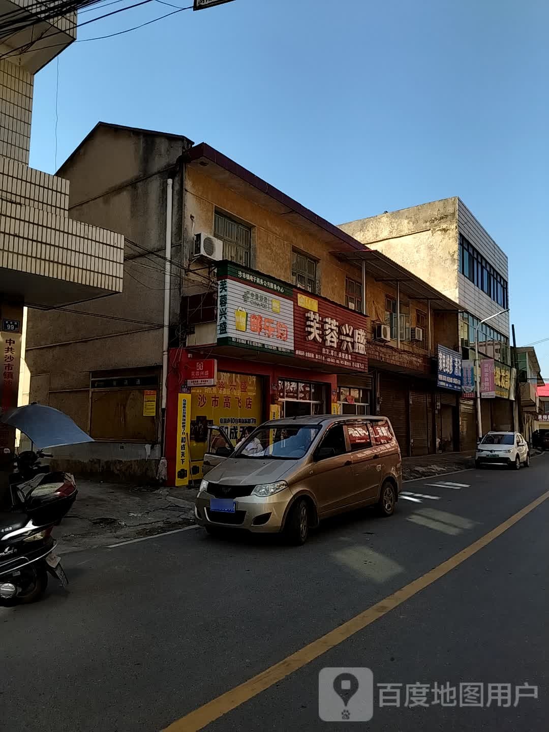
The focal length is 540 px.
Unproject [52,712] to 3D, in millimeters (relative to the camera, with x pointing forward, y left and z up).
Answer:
(3080, 1273, -1985)

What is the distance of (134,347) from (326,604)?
1045cm

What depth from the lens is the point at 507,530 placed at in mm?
8430

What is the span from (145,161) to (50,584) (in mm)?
11917

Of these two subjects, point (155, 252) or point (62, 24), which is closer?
point (62, 24)

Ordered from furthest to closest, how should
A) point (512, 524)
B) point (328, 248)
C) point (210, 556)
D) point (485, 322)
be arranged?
point (485, 322)
point (328, 248)
point (512, 524)
point (210, 556)

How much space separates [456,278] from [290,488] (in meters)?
26.4

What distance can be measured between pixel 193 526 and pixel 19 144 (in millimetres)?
7931

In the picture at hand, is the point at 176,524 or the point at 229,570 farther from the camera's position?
the point at 176,524

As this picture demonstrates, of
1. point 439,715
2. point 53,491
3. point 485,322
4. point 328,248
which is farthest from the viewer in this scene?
point 485,322

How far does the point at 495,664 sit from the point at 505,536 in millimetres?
4688

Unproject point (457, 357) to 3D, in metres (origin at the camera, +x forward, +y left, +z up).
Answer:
(28.33, -9.64, 0.44)

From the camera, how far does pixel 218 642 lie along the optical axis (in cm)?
408

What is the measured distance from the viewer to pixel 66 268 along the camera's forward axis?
9.84 meters

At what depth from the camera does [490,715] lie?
3104mm

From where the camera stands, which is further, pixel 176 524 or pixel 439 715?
pixel 176 524

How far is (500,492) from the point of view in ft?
44.7

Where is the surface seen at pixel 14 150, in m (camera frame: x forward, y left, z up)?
(10.29, 4.97, 4.12)

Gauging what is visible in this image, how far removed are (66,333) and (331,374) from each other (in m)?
8.92

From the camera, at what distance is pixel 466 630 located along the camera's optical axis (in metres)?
4.30

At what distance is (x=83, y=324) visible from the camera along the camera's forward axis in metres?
15.8

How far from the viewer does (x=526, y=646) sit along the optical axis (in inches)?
158

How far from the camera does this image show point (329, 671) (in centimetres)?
358
